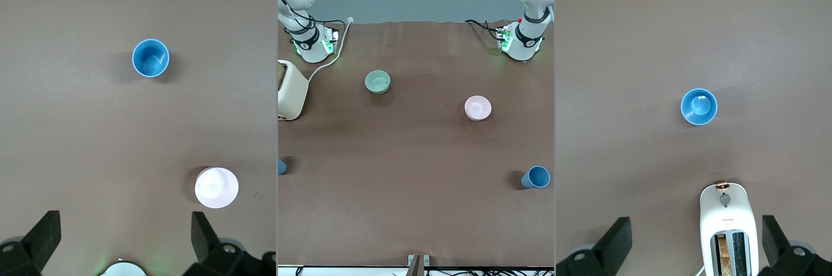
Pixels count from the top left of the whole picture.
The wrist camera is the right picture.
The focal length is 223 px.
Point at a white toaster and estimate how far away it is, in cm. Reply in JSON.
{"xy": [728, 230], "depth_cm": 50.4}
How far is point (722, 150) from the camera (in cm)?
62.5
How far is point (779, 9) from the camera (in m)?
0.550
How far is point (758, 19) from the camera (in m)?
0.556
